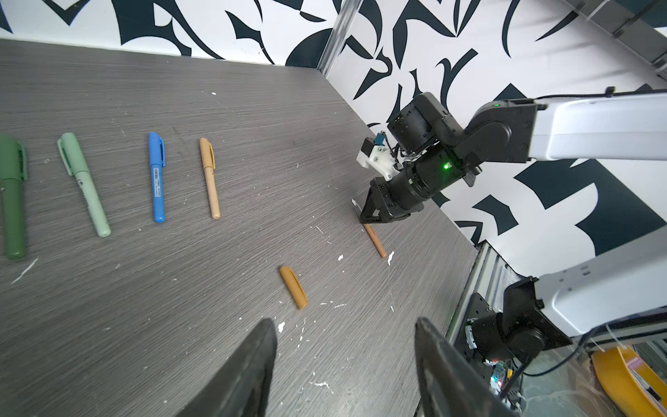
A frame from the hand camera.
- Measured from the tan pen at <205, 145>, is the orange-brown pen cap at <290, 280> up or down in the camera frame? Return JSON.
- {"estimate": "down"}
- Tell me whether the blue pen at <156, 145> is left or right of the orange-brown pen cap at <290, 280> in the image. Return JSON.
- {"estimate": "left"}
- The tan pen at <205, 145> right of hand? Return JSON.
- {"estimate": false}
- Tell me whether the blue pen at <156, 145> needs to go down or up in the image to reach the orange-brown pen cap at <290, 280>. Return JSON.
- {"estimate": "down"}
